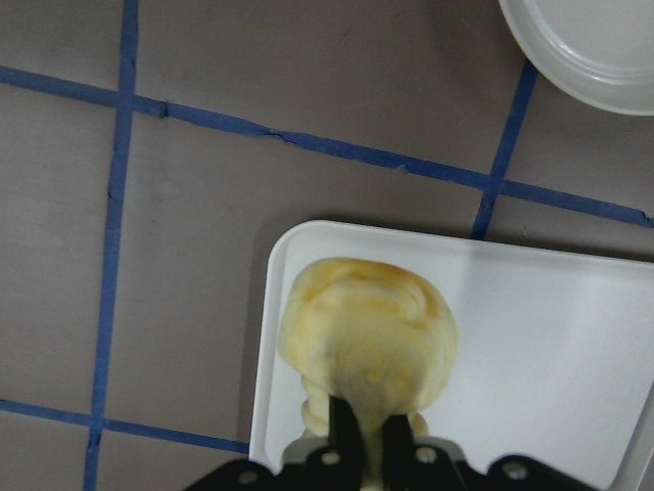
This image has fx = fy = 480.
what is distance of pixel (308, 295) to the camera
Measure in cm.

16.6 centimeters

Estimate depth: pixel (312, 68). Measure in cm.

28.5 centimeters

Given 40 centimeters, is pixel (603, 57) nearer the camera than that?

yes

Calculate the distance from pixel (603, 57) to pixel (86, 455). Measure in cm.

45.2 centimeters

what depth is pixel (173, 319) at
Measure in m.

0.333 meters

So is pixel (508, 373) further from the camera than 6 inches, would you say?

yes

